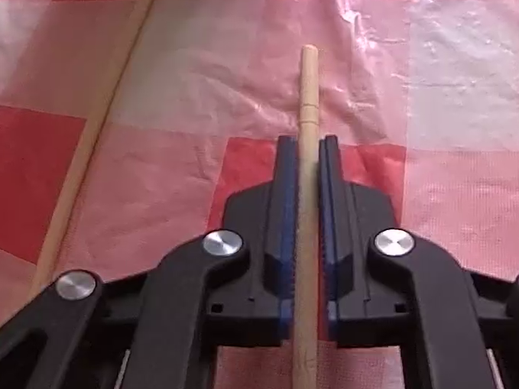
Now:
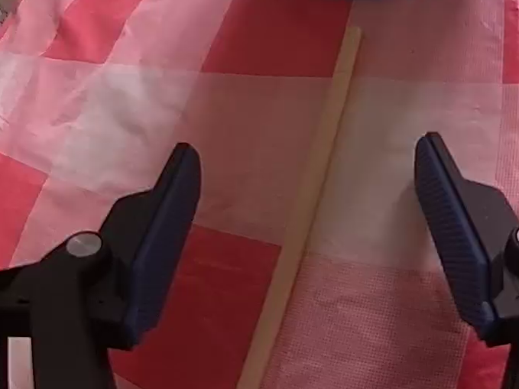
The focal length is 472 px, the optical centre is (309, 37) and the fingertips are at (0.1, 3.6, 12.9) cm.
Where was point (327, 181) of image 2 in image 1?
[125, 71]
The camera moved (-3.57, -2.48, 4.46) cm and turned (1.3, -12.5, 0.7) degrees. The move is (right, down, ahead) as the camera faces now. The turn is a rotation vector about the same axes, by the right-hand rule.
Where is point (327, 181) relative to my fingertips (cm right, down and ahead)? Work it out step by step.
In image 1: (125, 71)
Lens distortion: noticeable, but triangulation still works here
Without the rotation = (125, 71) rotated by (-1.3, 12.5, -0.7) degrees = (236, 81)
Disparity in y = 81 - 181 = -100 px
Pixels from centre = 81 - 37 = 44 px
Depth = (focal length * move down - pixels from centre * move ahead) / disparity = (472 * (-2.48) - 44 * 4.46) / (-100) = (-1170.56 - 196.24) / (-100) = -1366.8 / (-100) = 13.7 cm
Right of the camera = (x - centre x) * depth / focal length = (327 - 309) * 13.7 / 472 = 0.5 cm
Down from the camera = (y - centre y) * depth / focal length = (181 - 37) * 13.7 / 472 = 4.2 cm
Offset = (right, down, depth) - fingertips = (0.5, 4.2, 13.7) - (0.1, 3.6, 12.9) = (0.4, 0.6, 0.8) cm
Between the fingers? maybe
